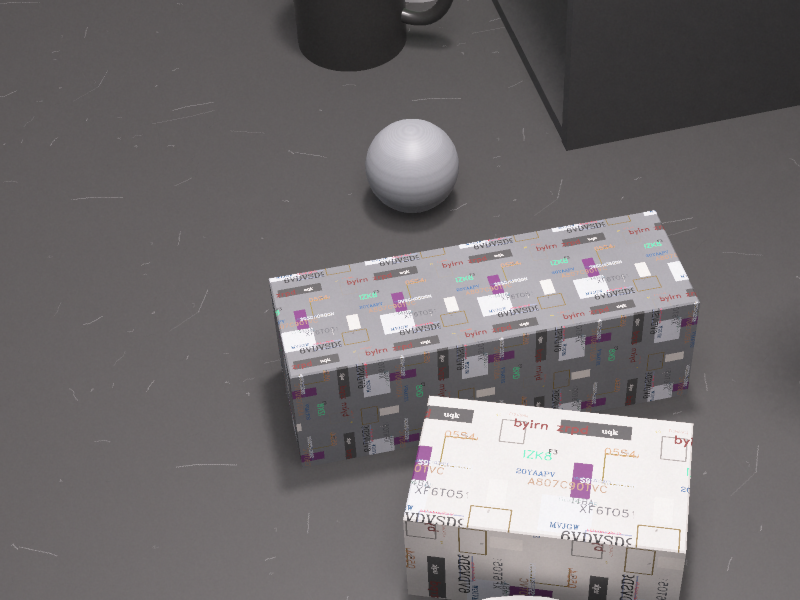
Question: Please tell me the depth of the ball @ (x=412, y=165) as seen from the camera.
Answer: approximately 91.2 cm

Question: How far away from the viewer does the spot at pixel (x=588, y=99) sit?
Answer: approximately 96.1 cm

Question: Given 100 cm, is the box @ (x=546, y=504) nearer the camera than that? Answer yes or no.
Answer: yes

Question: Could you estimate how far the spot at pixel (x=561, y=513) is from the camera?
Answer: approximately 71.4 cm

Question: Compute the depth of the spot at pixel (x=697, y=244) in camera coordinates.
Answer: approximately 92.3 cm

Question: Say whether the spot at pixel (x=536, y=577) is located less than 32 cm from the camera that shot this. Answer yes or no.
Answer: no

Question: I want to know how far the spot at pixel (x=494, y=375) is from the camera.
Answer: approximately 79.7 cm

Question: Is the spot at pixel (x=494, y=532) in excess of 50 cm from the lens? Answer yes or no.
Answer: yes

